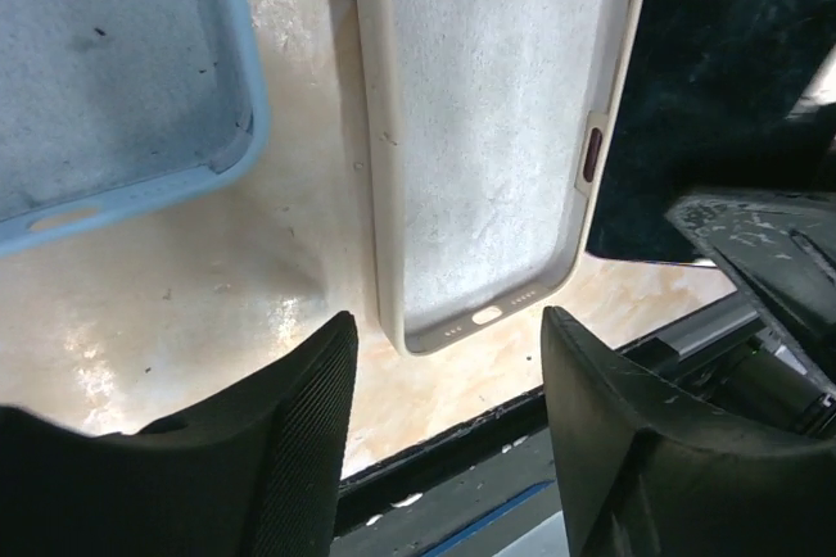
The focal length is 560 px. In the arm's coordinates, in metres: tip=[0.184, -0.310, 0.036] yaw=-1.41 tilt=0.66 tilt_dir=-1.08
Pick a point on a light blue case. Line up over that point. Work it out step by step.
Light blue case: pixel (85, 107)
Where the gripper would land: (410, 279)
Offset right in the picture: about -0.061 m
Offset up in the picture: about 0.070 m
Picture right, in the arm's axes = (cos(yaw), sin(yaw)) = (cos(-1.41), sin(-1.41)) = (0.160, -0.987)
Picture up, in the arm's axes = (-sin(yaw), cos(yaw)) = (0.987, 0.160)
Move = offset right * picture right + offset up * picture up = -0.061 * (0.160, -0.987) + 0.070 * (0.987, 0.160) = (0.059, 0.071) m
Target = tip + move = (0.184, -0.310) + (0.059, 0.071) = (0.243, -0.239) m
Distance to move = sqrt(0.059^2 + 0.071^2) = 0.092 m
Lined up to begin with (within 0.02 m)? 0.092 >= 0.02, so no
